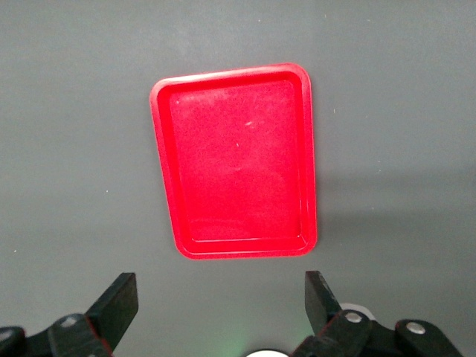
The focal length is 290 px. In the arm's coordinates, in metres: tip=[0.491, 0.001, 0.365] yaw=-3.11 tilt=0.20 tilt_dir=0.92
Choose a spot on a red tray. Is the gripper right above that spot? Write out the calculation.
Red tray: pixel (238, 160)
Going straight down, the gripper lands at: (260, 167)
Error right in the picture: about -0.039 m
Error up in the picture: about 0.012 m
Picture right, in the arm's axes = (cos(yaw), sin(yaw)) = (cos(-3.11), sin(-3.11)) = (-1.000, -0.032)
Picture up, in the arm's axes = (-sin(yaw), cos(yaw)) = (0.032, -1.000)
Move = error right * picture right + error up * picture up = -0.039 * (-1.000, -0.032) + 0.012 * (0.032, -1.000) = (0.039, -0.011) m
Goal = tip + move = (0.491, 0.001) + (0.039, -0.011) = (0.530, -0.010) m
Distance to move = sqrt(0.039^2 + (-0.011)^2) = 0.041 m
Lined up (within 0.02 m)? 0.041 >= 0.02, so no
